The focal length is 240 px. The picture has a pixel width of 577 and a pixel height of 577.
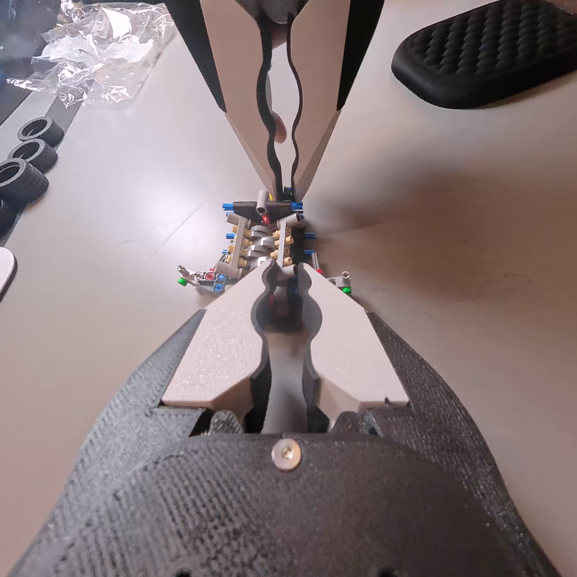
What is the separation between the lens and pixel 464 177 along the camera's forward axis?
0.203 metres

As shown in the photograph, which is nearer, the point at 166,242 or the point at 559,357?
the point at 559,357

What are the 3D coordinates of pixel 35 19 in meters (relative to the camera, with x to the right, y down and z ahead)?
(-0.361, -0.384, 0.345)

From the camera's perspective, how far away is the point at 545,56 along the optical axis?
0.222 meters

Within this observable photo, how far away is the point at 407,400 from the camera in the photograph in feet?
0.212

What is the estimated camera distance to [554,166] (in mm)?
196

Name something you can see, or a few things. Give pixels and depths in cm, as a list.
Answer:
- small lego technic assembly (265, 240): 16.0 cm
- pale table (125, 281): 19.8 cm

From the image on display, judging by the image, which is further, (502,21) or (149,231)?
(502,21)

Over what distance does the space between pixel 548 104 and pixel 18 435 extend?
0.499m

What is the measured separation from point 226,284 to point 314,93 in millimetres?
116

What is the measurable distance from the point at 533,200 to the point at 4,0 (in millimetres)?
648

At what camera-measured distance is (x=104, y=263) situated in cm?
20.8

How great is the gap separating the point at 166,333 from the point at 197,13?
17.5cm

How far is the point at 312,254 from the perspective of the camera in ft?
0.584

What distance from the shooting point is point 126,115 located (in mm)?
298

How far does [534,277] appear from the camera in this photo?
0.532ft

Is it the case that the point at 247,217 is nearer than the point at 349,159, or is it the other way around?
the point at 247,217

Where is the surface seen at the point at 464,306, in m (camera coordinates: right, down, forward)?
(0.116, 0.012, 0.160)
